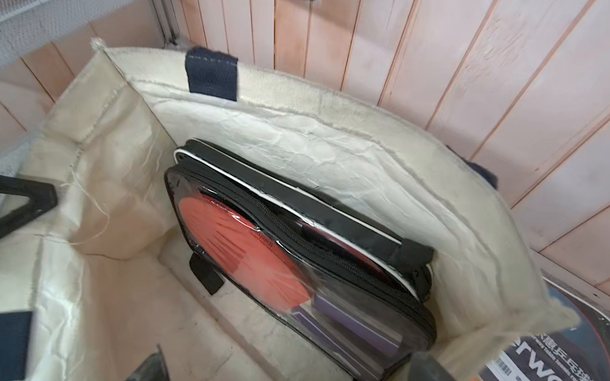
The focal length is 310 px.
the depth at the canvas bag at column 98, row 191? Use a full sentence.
From the viewpoint of this photo, the canvas bag at column 98, row 191 is 238 mm away.

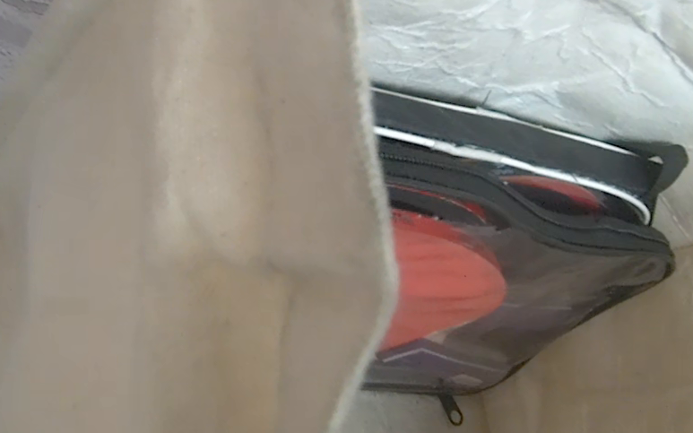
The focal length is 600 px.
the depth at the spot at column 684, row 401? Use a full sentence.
From the viewpoint of this photo, the spot at column 684, row 401 is 293 mm away.

